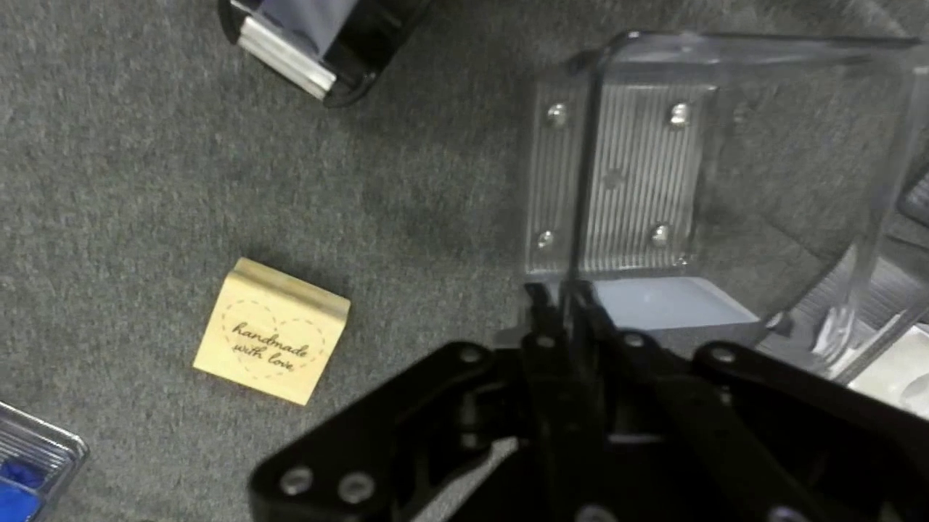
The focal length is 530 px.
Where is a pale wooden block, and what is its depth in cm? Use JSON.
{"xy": [268, 338], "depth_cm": 24.0}
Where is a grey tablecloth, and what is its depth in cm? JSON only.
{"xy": [406, 181], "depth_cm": 23.1}
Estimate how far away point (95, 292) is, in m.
0.247
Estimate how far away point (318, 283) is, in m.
0.251
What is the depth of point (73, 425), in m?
0.279
